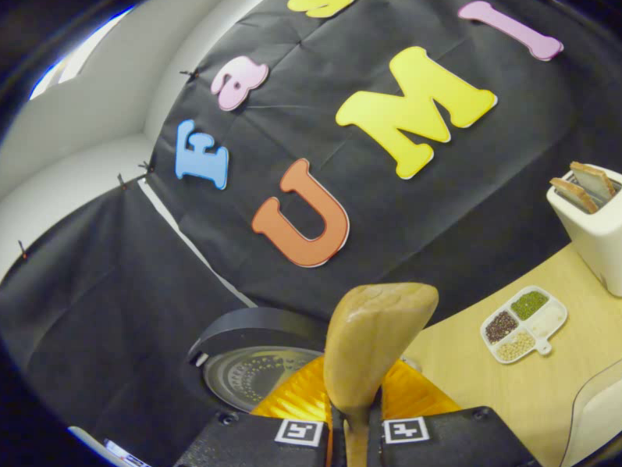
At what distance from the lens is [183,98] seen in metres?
0.763

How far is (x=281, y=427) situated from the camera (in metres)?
0.059

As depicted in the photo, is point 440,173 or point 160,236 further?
point 160,236

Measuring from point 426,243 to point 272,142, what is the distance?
1.780ft

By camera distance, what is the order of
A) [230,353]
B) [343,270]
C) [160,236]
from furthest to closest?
[160,236]
[343,270]
[230,353]

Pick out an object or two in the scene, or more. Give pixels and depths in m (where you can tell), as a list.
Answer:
- worktop [595, 332]
- wooden spoon [371, 340]: 0.074 m
- toaster [607, 226]

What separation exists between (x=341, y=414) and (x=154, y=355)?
980 mm

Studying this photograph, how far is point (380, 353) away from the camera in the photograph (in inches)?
2.93

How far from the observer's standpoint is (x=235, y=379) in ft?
1.068

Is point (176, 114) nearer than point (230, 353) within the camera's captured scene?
No

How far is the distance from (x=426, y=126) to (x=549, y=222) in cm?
42.8

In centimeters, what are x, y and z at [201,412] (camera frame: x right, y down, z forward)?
(-44.3, 71.6, 62.2)

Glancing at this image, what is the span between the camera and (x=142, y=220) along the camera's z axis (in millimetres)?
1006

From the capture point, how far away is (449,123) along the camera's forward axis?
485mm

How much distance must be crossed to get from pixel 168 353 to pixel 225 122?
0.952 meters

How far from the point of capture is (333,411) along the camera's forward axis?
0.249 feet

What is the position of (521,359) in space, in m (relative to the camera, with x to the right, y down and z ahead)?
(0.348, 0.240, 0.255)

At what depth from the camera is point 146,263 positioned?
93.0 centimetres
